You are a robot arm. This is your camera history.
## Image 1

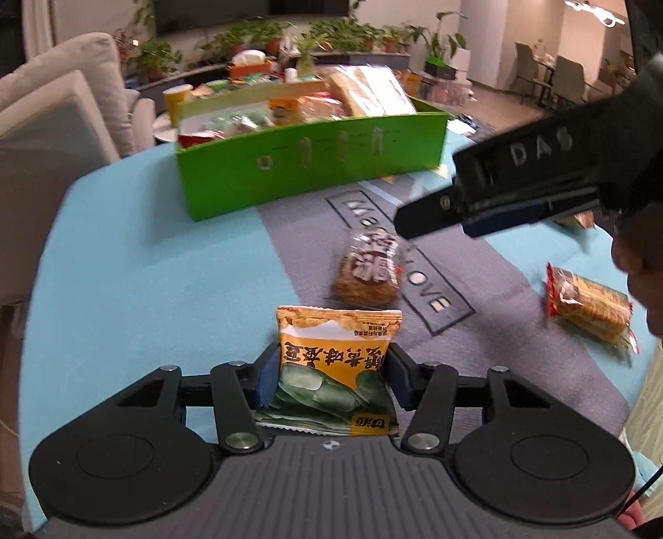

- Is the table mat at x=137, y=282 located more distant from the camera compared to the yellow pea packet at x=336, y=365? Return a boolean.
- True
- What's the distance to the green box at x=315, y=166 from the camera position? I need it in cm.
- 26.8 centimetres.
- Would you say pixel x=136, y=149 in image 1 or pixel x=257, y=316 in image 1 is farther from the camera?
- Pixel x=136, y=149 in image 1.
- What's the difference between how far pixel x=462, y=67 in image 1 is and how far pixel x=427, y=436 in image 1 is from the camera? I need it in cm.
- 235.8 centimetres.
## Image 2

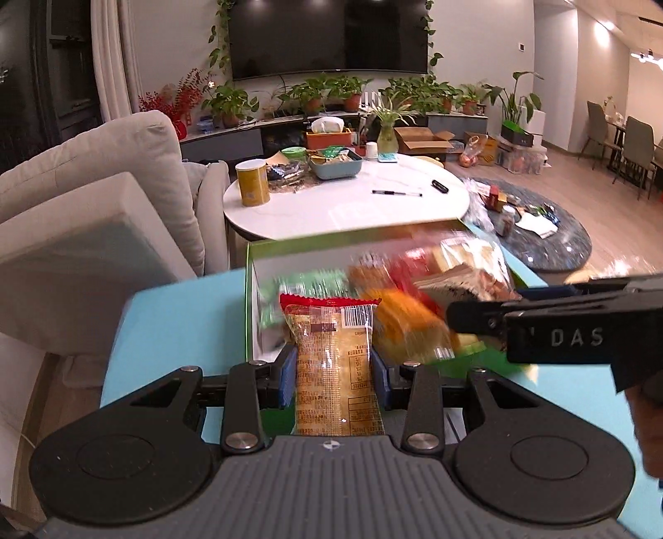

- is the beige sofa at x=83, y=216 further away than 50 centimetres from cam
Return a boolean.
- False
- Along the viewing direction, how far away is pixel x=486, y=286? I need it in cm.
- 17.6 centimetres.
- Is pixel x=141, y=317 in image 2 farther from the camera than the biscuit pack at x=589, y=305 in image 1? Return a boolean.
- True
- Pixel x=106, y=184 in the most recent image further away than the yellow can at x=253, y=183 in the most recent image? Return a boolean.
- False
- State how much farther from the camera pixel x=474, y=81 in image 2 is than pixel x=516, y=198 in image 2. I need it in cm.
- 125.3 centimetres.
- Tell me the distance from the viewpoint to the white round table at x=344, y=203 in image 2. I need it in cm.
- 79.8 centimetres.
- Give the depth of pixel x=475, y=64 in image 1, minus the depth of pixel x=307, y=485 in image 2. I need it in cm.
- 310.1 centimetres.
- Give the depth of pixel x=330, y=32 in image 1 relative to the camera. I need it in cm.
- 194.1 centimetres.
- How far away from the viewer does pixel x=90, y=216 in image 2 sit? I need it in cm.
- 27.9 centimetres.
